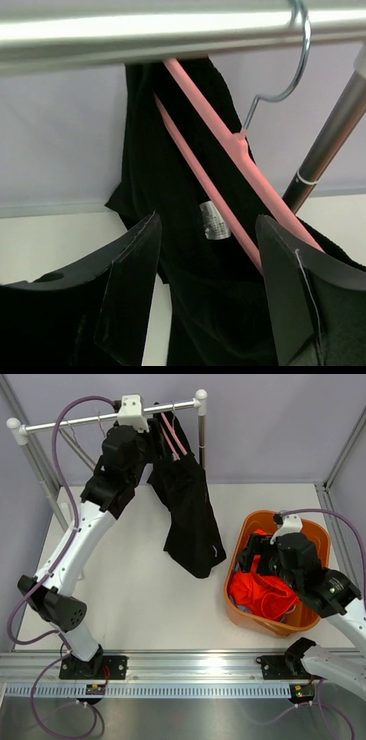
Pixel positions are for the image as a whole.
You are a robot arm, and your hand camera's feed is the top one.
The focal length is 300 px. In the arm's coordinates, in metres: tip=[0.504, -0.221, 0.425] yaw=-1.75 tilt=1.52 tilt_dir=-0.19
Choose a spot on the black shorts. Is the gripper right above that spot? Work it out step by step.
Black shorts: at (199, 252)
Going straight down, the gripper lands at: (170, 351)
Error right in the picture ≈ 0.006 m
Error up in the picture ≈ 0.032 m
Picture right, in the arm's axes = (cos(yaw), sin(yaw)) = (cos(-1.75), sin(-1.75)) = (-0.178, -0.984)
Picture up, in the arm's axes = (-sin(yaw), cos(yaw)) = (0.984, -0.178)
Move = error right · picture right + error up · picture up = 0.006 · (-0.178, -0.984) + 0.032 · (0.984, -0.178) = (0.030, -0.012) m
Target = tip + move = (0.504, -0.221) + (0.030, -0.012) = (0.534, -0.233) m
Length of the move = √(0.030² + (-0.012)²) = 0.032 m
Lined up (within 0.02 m)? 0.032 ≥ 0.02, so no
